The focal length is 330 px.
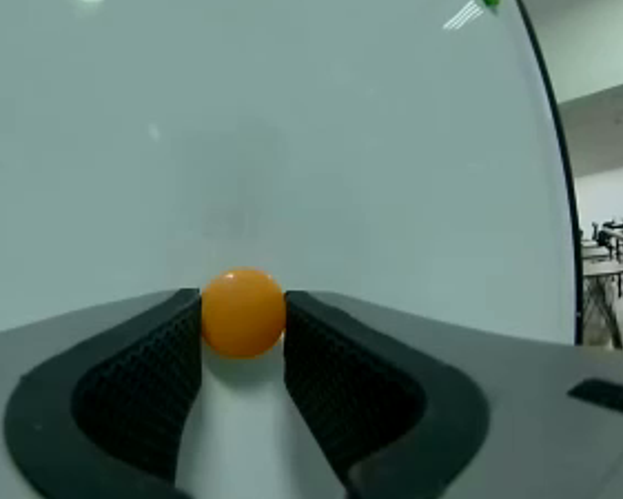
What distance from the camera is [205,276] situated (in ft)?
0.40

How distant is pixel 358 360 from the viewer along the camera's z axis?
84 mm

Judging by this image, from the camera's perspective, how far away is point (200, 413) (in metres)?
0.12

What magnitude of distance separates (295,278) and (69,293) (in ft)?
0.28

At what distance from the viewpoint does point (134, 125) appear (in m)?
0.10

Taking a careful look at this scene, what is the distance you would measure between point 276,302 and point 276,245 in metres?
0.03

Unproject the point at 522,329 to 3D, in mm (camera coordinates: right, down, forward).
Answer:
(158, 67, 253)

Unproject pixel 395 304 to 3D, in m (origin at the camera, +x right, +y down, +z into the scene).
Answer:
(0.041, 0.028, 0.175)

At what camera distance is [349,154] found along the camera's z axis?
0.512 ft

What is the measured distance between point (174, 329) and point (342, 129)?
0.374ft

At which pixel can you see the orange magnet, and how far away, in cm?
[244, 313], 11.2 cm

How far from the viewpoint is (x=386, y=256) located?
0.17 m

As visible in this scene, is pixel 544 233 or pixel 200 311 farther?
pixel 544 233

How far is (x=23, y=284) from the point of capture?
0.285ft

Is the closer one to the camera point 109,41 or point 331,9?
point 109,41

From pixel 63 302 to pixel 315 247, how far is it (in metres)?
0.10

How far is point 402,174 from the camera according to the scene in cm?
17.6

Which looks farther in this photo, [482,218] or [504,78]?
[504,78]
